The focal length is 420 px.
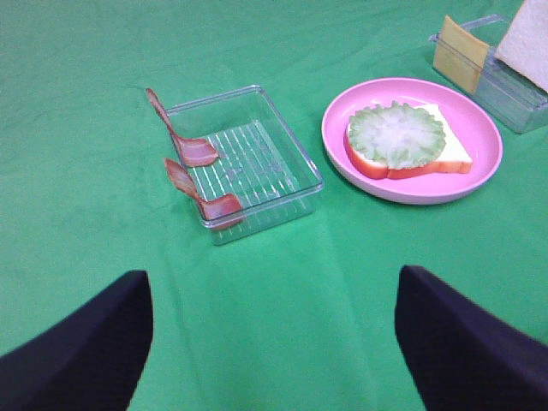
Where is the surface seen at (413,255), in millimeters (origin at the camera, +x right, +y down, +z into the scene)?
(145, 71, 436)

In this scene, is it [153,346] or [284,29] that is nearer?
[153,346]

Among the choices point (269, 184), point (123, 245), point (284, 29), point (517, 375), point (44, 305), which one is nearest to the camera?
point (517, 375)

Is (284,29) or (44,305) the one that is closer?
(44,305)

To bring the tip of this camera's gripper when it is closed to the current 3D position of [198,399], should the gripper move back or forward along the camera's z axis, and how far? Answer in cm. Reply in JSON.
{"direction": "forward", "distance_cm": 23.0}

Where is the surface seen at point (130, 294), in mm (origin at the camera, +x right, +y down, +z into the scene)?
(-34, 26, 102)

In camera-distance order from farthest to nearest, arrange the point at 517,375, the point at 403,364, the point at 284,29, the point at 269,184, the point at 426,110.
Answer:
the point at 284,29 → the point at 426,110 → the point at 269,184 → the point at 403,364 → the point at 517,375

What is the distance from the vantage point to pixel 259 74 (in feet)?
2.139

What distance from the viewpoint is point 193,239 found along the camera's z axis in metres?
0.453

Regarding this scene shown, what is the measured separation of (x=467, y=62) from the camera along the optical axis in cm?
58.2

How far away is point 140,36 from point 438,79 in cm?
49.6

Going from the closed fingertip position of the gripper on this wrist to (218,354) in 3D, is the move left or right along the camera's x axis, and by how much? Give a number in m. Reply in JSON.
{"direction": "left", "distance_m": 0.047}

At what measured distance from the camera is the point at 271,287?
415 mm

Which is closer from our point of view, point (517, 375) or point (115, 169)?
point (517, 375)

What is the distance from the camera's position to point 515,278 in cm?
41.7

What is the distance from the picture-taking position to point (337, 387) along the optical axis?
13.97 inches

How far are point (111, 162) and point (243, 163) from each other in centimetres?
16.6

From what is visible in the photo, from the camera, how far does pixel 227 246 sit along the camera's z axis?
447mm

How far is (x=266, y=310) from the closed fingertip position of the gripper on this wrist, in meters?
0.292

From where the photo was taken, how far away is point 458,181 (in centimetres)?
49.5

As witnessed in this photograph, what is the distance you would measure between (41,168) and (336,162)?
0.362 m

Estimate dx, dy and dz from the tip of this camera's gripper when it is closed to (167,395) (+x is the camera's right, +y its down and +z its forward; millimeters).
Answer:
(-87, 141, 232)

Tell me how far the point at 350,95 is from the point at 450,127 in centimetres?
13.4

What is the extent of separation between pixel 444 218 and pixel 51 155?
48.2 cm

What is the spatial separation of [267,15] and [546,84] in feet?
1.518

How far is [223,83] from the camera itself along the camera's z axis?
2.102 feet

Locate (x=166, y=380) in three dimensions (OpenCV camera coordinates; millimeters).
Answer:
(-90, 164, 361)
